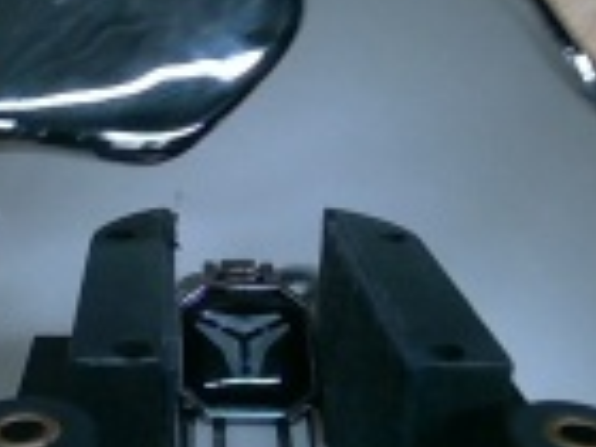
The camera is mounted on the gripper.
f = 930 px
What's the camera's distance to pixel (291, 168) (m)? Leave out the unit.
0.15
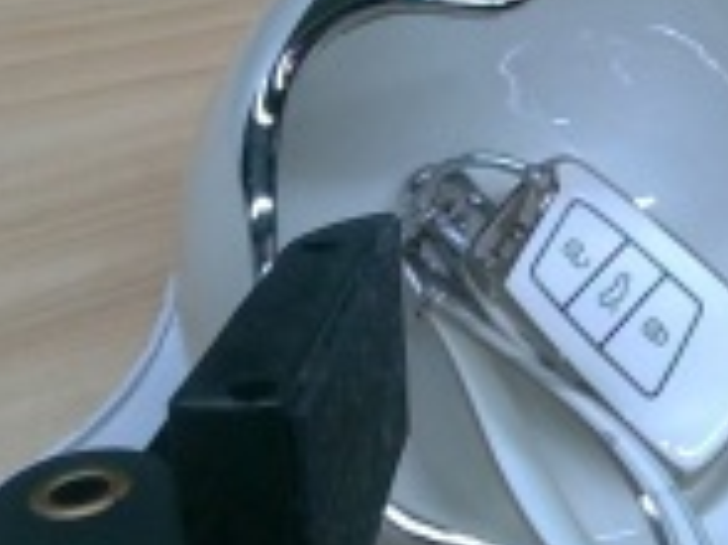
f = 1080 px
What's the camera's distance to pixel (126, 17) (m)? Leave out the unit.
0.31
